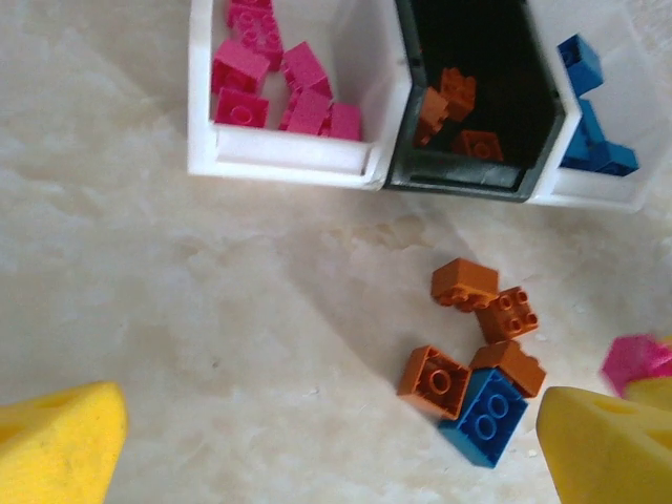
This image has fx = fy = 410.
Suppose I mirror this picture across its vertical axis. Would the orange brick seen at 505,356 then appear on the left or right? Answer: left
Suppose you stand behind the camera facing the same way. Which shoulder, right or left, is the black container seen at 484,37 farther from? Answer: left
